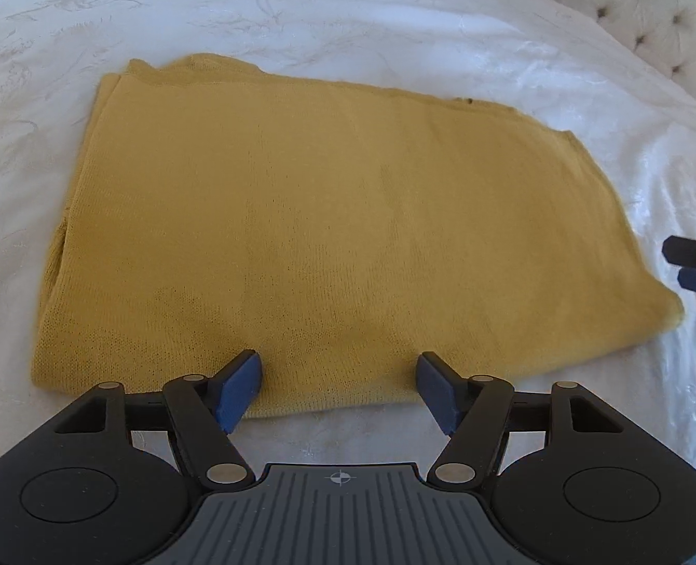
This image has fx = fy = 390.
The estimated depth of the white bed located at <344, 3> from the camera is 386 mm.
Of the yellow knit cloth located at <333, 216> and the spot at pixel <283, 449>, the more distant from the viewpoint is the yellow knit cloth located at <333, 216>.
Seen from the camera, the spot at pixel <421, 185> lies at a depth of 239 mm.
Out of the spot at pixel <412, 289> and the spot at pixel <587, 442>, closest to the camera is the spot at pixel <587, 442>.
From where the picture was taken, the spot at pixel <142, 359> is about 134 mm away.
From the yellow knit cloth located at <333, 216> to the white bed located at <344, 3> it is 357 mm.
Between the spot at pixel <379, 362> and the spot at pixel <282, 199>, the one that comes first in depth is the spot at pixel <379, 362>.
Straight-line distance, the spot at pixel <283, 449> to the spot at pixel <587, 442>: 105 mm.
